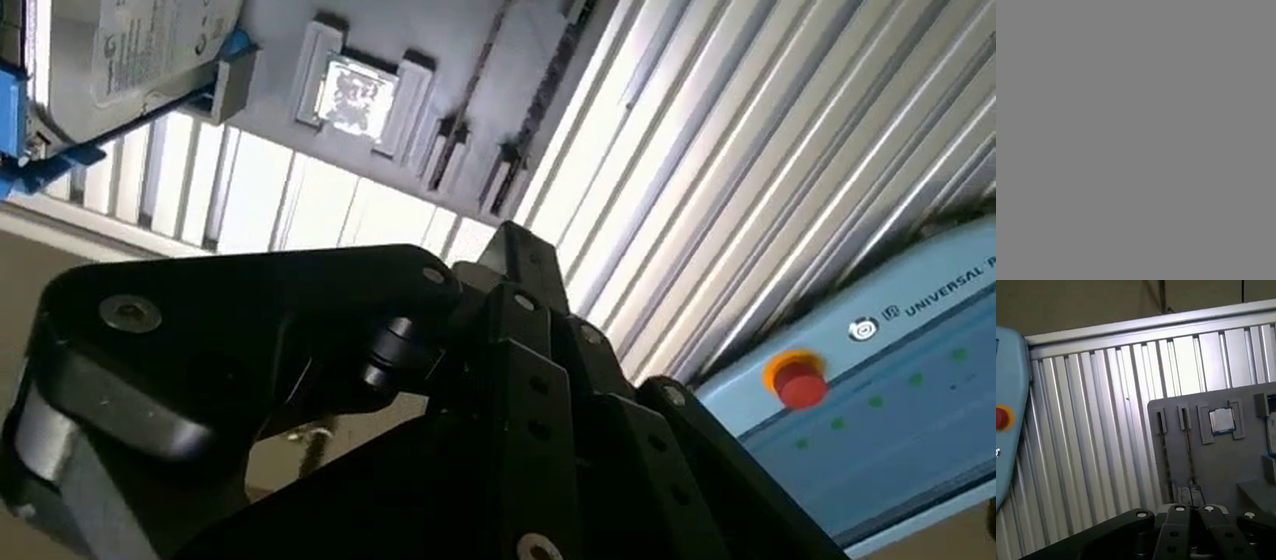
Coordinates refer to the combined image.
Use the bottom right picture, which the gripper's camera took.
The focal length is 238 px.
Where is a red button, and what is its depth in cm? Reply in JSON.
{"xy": [997, 417], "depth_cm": 31.0}
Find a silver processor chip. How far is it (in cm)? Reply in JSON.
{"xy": [1222, 420], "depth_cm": 34.4}
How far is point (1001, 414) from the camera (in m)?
0.312
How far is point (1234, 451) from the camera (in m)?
0.358
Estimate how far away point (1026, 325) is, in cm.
101.4
